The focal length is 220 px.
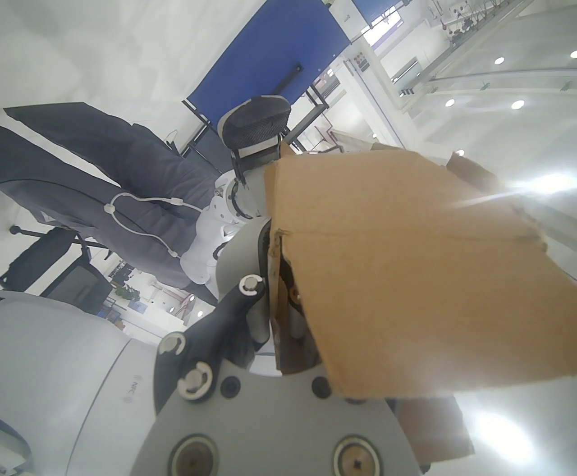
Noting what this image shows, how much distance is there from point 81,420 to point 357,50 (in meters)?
6.235

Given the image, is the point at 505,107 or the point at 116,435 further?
the point at 505,107

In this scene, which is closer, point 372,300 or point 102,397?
point 372,300

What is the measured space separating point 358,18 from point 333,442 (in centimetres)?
571.2

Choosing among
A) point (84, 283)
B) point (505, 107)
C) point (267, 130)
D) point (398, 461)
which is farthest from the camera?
point (505, 107)

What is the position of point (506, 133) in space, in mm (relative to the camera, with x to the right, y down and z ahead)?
(4211, -1944, 3658)

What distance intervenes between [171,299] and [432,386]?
5.283 meters

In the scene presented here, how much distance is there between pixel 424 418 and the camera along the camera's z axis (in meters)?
0.062

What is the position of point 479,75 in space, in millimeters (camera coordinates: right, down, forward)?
(3945, -3213, 3841)

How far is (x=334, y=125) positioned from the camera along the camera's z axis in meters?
6.635

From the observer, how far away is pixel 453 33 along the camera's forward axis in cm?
428.0

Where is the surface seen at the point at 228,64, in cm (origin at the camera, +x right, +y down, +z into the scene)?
(-12.2, -40.6, 49.0)

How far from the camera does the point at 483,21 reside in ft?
12.123

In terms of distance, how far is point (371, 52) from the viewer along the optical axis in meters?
4.372

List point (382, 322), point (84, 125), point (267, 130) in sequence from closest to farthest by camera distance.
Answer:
point (382, 322)
point (267, 130)
point (84, 125)

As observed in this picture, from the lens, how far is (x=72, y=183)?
600 millimetres

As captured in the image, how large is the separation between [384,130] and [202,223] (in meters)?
6.020

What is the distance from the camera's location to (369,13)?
3508 mm

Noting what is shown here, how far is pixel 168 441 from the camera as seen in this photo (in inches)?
1.90

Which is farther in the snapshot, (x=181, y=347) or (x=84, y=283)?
(x=84, y=283)

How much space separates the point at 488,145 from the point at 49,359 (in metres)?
6.033

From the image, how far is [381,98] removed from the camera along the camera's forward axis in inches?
189.07

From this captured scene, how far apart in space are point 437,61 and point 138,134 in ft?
21.999
